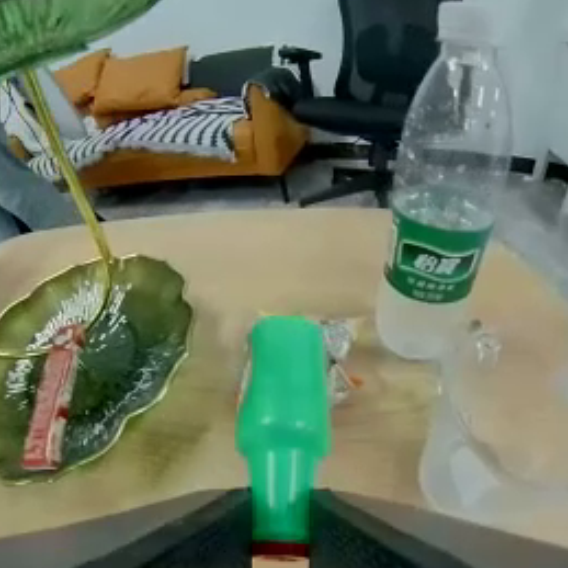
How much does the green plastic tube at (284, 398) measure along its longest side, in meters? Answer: 0.090 m
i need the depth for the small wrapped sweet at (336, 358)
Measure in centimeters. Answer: 22.7 cm
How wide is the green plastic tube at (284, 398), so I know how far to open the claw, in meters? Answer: 0.034 m
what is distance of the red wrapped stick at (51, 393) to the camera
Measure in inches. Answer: 8.3 in
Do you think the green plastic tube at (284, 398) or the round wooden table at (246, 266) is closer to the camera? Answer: the green plastic tube
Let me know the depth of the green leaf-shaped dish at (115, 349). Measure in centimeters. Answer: 29.0 cm
